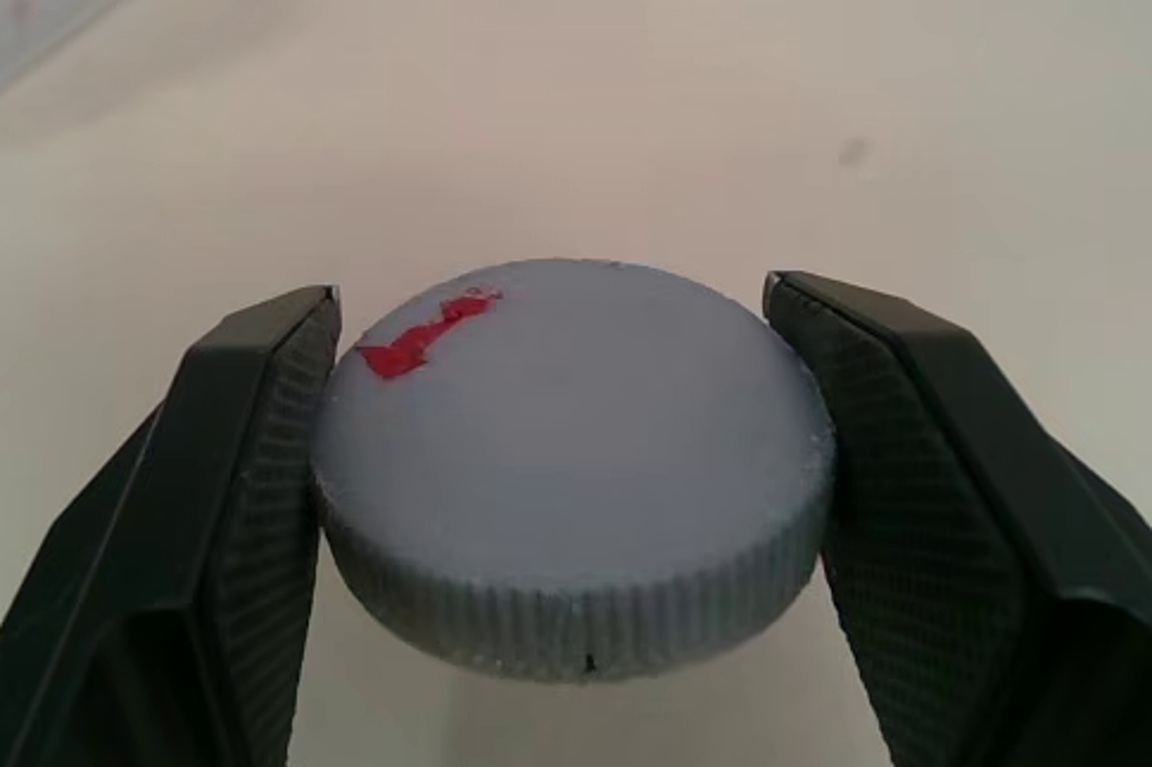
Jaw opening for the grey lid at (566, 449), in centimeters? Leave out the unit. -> 4
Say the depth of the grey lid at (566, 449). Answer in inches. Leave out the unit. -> 3
